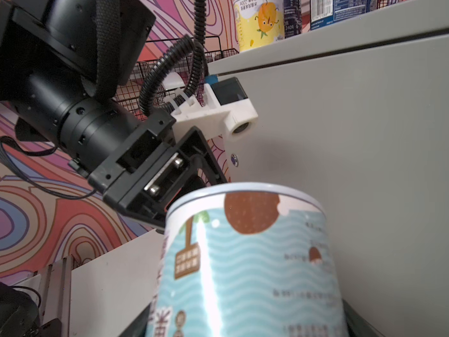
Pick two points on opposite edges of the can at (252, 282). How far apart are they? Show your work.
Actual size: about 6.2 cm
Opposite edges: (158, 282), (337, 282)
Apparent size = 337 - 158 = 179 px
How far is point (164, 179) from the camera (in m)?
0.130
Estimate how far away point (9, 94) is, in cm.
15.7
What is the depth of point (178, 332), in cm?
6.1
